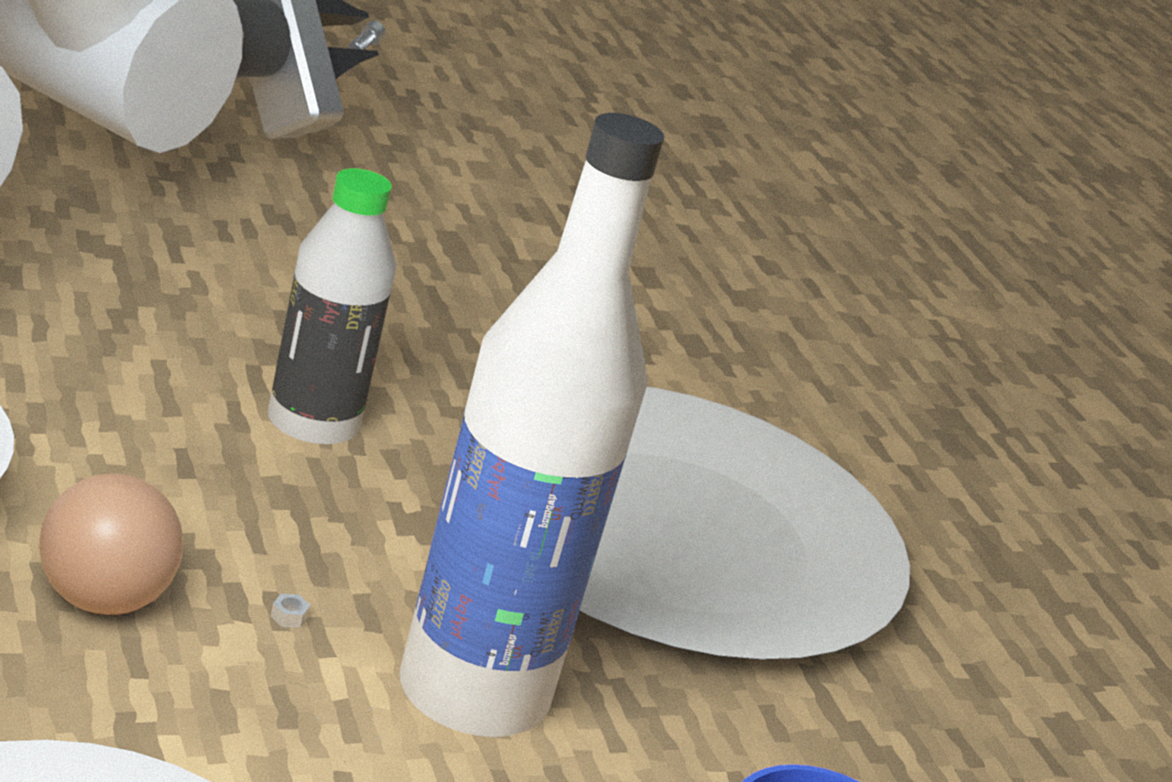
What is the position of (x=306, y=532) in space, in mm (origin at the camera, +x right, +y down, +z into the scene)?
(-147, 75, 1060)

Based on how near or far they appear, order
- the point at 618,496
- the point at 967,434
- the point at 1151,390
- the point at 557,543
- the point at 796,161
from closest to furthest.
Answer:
the point at 557,543 < the point at 618,496 < the point at 967,434 < the point at 1151,390 < the point at 796,161

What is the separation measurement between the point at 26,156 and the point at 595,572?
0.53 m

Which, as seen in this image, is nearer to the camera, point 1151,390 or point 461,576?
point 461,576

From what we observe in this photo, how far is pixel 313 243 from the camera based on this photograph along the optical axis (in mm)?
1091

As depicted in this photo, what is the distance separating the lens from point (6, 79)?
3.517 ft

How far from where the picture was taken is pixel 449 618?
92.9 centimetres

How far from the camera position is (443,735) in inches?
37.27

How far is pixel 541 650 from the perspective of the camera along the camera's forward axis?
0.94m

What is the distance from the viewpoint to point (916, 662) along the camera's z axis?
3.593ft

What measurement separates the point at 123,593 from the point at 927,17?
4.678ft

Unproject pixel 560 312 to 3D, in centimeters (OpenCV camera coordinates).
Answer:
(-1.1, -3.3, 86.0)

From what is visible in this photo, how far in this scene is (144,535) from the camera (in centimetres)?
93.0

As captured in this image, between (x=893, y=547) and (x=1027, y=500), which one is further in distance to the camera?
(x=1027, y=500)

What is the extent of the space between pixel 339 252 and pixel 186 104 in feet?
0.75

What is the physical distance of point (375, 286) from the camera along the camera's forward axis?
1.09 metres

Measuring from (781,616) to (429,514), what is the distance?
0.655 ft
